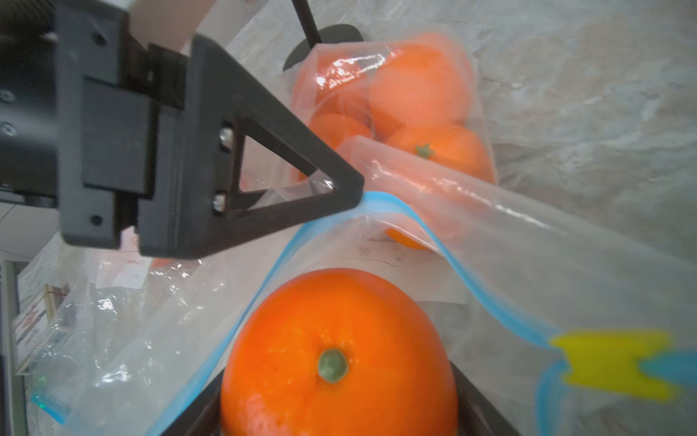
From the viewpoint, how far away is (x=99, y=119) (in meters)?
0.07

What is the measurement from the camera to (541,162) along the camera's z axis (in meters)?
0.19

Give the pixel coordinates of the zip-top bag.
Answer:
[528,242]

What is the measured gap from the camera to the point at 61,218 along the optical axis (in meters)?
0.08

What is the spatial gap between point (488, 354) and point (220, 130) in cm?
18.2

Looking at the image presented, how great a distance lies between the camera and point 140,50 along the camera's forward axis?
0.08 m

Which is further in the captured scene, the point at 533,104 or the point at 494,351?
the point at 533,104

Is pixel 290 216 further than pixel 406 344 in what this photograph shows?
Yes

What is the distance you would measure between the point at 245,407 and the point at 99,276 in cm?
27.2

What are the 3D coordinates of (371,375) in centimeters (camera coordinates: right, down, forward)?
(0.8, 3.6, 6.2)

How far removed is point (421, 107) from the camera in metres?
0.17

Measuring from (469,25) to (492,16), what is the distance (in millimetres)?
23

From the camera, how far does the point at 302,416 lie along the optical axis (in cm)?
5.9

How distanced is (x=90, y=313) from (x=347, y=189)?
382mm

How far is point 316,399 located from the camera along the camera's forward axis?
6.0 cm

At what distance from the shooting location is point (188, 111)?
7.9 cm

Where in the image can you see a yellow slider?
[611, 362]

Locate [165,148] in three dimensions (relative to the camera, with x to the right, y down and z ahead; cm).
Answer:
(-5.8, -2.4, 8.1)

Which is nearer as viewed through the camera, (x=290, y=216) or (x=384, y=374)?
(x=384, y=374)
